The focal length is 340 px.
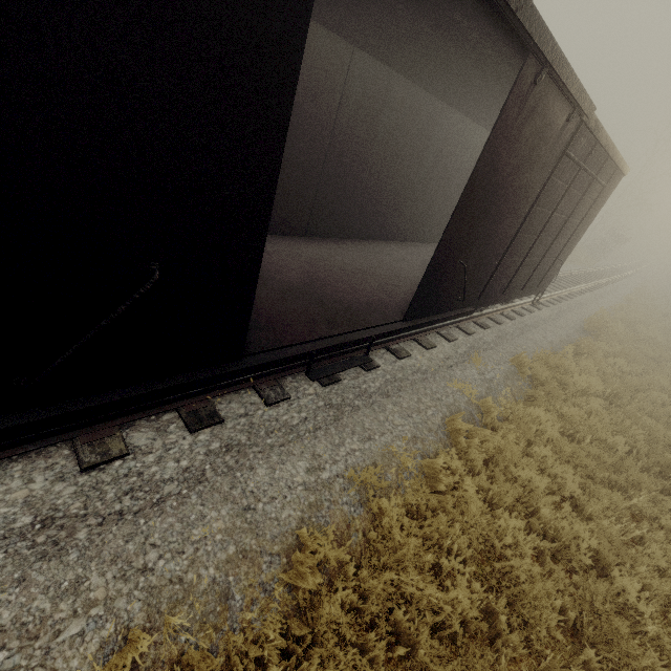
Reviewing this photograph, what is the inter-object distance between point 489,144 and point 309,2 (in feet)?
9.25

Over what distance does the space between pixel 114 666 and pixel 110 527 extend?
3.33 ft

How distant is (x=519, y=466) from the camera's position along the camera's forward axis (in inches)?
229

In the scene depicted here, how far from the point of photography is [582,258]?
30750 millimetres

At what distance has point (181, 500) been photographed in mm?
3416

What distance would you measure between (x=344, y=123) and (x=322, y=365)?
464cm

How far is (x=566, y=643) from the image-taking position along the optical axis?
3893 millimetres

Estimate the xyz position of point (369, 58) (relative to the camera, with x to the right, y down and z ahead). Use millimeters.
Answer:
(609, -4956, 5996)

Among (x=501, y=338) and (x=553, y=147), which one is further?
(x=501, y=338)

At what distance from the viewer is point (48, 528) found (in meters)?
2.82

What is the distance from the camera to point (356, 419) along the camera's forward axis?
16.9ft

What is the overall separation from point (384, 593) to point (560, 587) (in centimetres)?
251

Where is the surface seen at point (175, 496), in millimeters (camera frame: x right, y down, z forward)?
(-1634, 1644, 3428)

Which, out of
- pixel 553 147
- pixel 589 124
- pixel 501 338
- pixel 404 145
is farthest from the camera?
pixel 501 338

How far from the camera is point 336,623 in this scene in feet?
10.2

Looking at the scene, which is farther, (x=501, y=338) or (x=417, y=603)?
(x=501, y=338)

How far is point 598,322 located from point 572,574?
1167 centimetres

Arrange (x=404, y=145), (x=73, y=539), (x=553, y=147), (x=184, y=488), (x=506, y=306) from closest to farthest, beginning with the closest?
1. (x=73, y=539)
2. (x=184, y=488)
3. (x=553, y=147)
4. (x=404, y=145)
5. (x=506, y=306)

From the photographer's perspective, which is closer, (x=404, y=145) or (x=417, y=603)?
(x=417, y=603)

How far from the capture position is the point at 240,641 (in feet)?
9.17

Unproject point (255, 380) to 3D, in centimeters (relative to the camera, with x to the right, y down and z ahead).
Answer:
(-116, 65, 486)

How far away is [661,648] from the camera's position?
4.00 meters

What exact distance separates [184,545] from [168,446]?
1.04m
